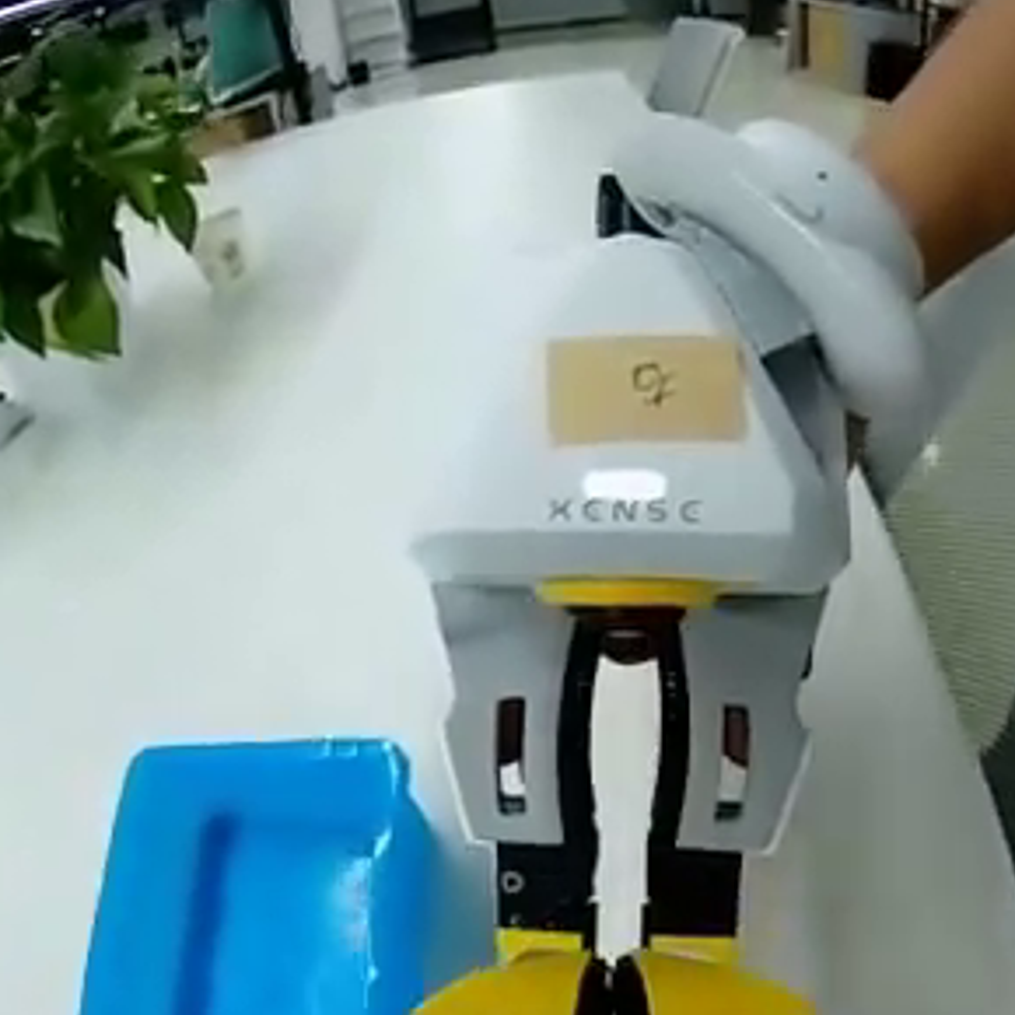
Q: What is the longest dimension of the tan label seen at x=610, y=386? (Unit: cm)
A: 2.4
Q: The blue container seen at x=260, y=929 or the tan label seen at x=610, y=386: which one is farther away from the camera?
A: blue container
